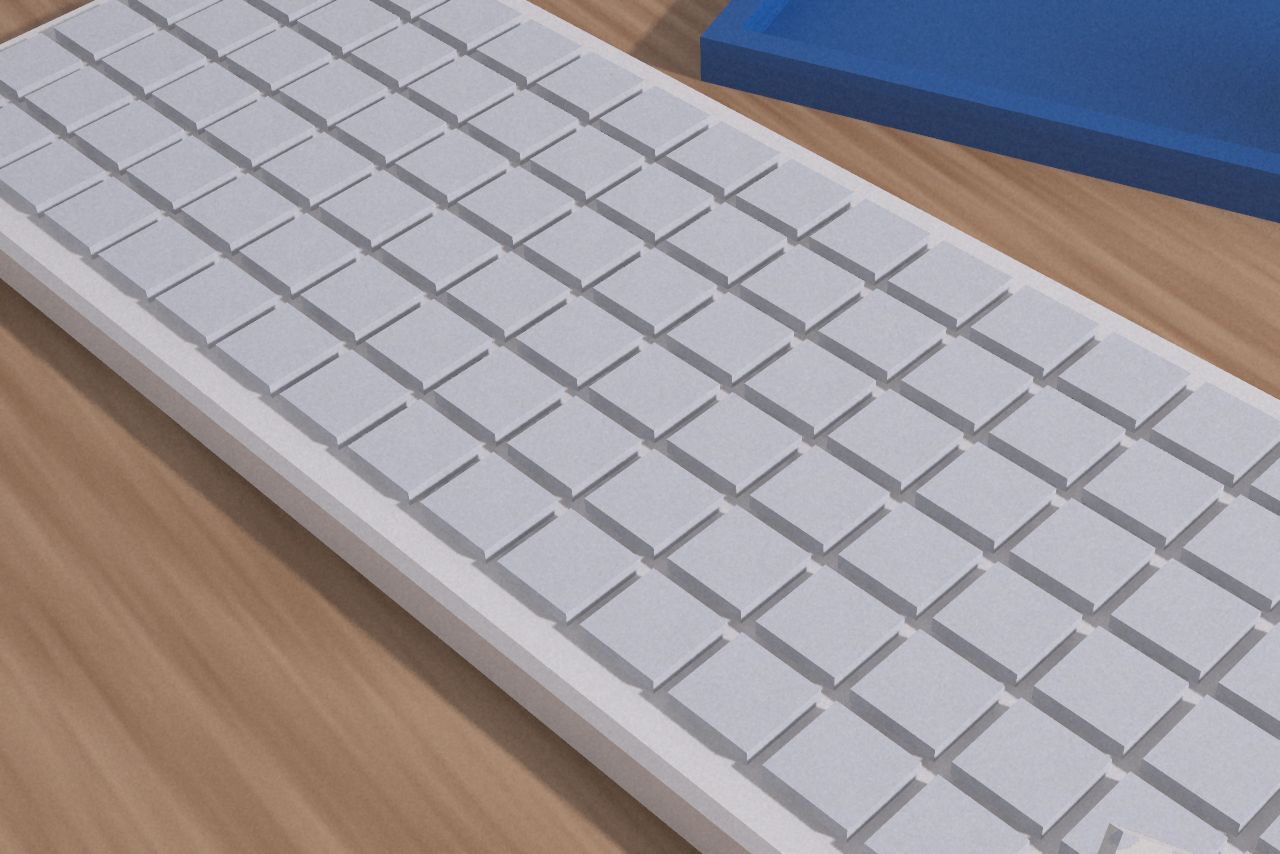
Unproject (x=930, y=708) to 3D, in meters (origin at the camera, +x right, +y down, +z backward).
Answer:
(0.042, 0.041, -0.284)

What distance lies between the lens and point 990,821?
269mm

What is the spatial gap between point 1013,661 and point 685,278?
10.3 cm

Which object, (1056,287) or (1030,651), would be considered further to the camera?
(1056,287)

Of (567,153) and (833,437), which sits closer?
(833,437)

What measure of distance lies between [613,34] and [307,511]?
0.17m

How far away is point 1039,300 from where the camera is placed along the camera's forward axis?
34.9 cm

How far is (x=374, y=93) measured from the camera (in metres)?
0.41

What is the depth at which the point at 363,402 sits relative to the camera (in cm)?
33.6

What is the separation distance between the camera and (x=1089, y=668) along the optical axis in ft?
0.94

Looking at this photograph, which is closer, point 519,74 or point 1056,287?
point 1056,287

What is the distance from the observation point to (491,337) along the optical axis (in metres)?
0.35

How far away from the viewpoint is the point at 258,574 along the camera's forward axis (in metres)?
0.33

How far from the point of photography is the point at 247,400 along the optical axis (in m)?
0.34

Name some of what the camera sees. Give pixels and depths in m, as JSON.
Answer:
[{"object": "keyboard", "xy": [672, 422], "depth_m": 0.331}]

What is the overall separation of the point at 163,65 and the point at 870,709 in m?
0.22

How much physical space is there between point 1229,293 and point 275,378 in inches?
7.12

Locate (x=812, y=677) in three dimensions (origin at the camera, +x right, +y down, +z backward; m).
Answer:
(0.026, 0.038, -0.293)
